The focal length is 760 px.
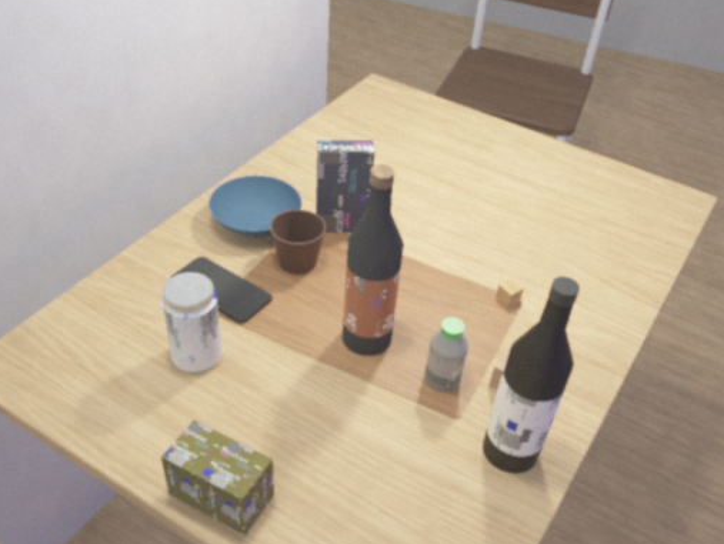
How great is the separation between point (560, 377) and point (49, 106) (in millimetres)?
870

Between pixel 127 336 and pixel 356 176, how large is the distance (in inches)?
17.46

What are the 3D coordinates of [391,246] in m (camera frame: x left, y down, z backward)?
(-0.039, -0.033, -1.006)

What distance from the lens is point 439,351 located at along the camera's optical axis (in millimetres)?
1038

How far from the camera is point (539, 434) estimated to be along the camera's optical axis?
939 millimetres

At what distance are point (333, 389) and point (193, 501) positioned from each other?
0.259 m

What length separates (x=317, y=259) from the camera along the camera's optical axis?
4.146 feet

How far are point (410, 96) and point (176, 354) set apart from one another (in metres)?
0.906

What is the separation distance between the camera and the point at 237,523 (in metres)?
0.889

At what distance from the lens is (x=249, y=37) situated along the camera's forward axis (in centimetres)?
156.4

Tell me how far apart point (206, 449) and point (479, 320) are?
497 mm

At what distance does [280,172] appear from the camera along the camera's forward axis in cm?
147.3

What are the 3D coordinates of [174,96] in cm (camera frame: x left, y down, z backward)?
(34.7, -32.5, -144.0)

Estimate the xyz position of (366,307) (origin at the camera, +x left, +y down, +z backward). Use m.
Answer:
(-0.006, 0.050, -1.063)

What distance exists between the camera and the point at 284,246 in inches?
47.43

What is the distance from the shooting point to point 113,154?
136.0 centimetres

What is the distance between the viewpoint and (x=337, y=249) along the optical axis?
1.310 metres

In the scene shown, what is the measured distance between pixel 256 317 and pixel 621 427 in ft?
4.193
